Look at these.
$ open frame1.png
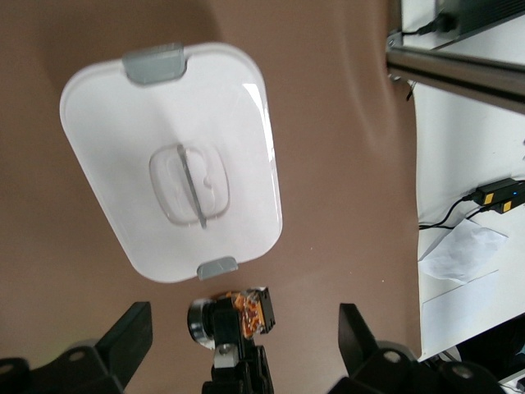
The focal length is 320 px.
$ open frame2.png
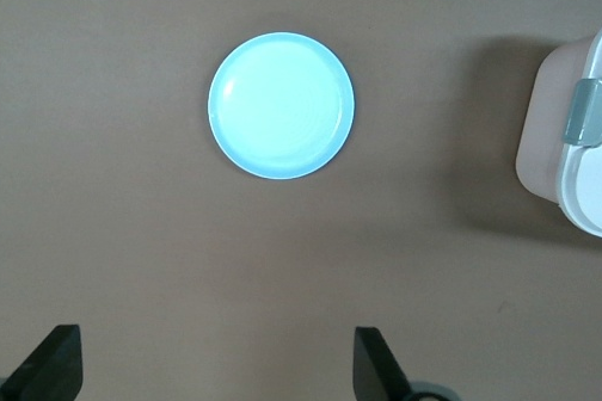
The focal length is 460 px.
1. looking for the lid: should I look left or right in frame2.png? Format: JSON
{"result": "right"}
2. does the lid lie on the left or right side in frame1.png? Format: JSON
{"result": "left"}
